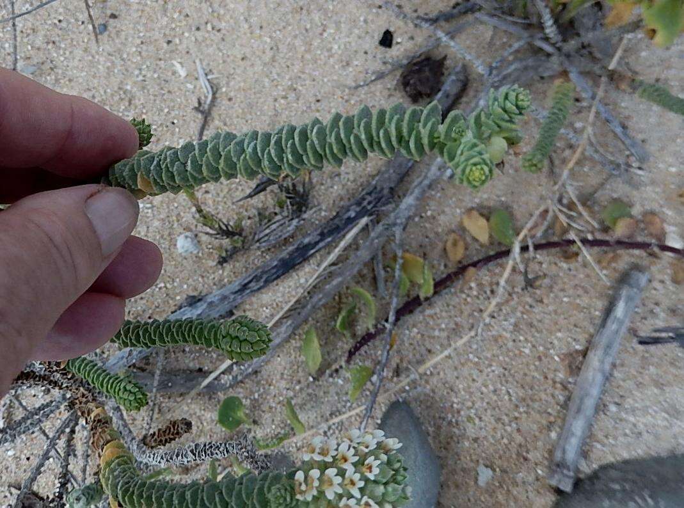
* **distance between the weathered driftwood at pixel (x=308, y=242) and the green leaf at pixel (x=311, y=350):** 4 centimetres
